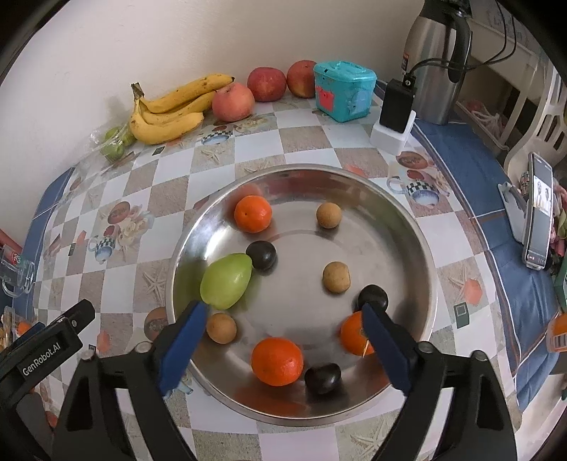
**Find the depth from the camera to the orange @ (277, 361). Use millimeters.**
The camera is 136 millimeters from the orange @ (277, 361).

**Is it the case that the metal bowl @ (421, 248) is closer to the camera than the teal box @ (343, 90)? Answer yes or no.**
Yes

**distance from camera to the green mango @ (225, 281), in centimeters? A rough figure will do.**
Depth: 17 centimeters.

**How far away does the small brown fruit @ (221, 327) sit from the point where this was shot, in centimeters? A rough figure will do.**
Depth: 16 centimeters.

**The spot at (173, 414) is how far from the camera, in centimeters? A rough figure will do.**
Close to 14 centimeters.

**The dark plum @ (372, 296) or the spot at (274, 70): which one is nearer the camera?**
It's the dark plum @ (372, 296).

